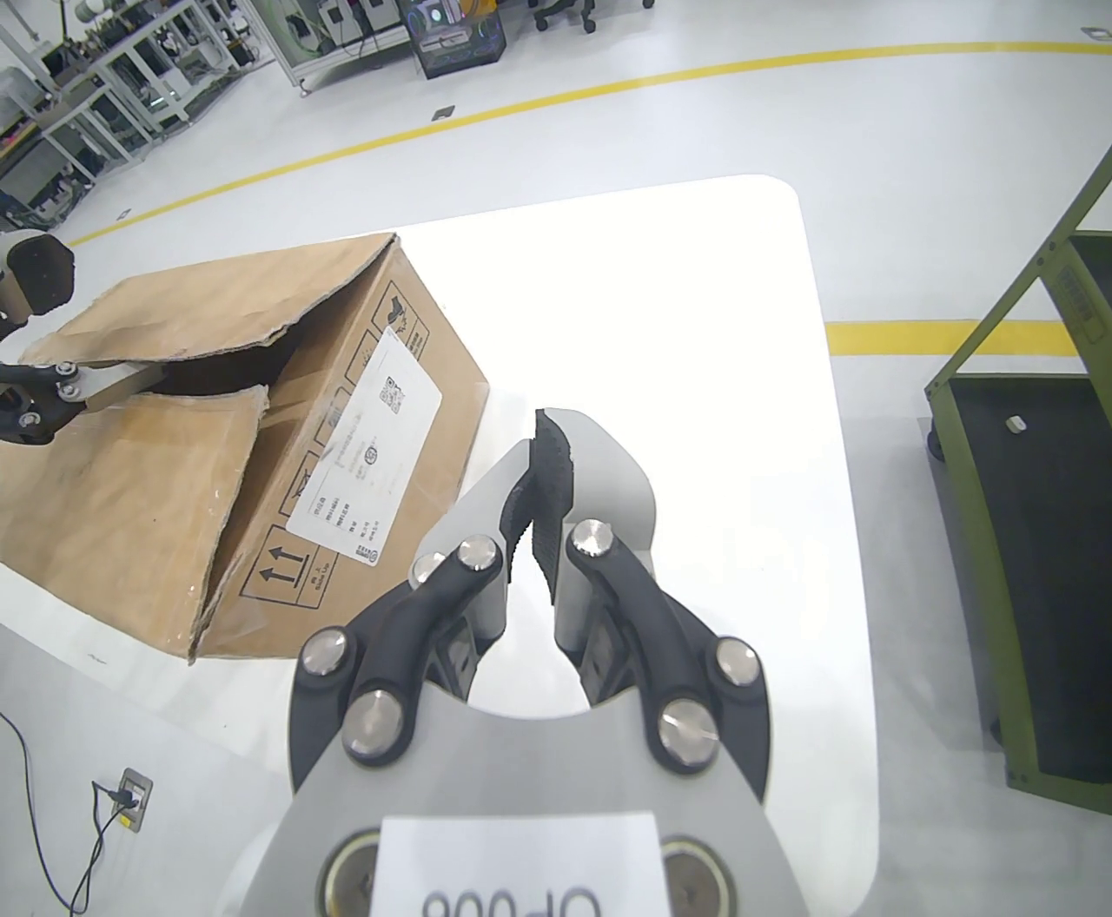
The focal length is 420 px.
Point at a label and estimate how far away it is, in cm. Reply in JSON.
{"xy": [349, 501], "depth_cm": 23.0}
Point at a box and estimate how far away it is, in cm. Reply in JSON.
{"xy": [156, 517], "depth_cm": 18.7}
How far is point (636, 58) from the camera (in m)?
1.82
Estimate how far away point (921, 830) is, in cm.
56.5
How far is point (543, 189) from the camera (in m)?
1.53
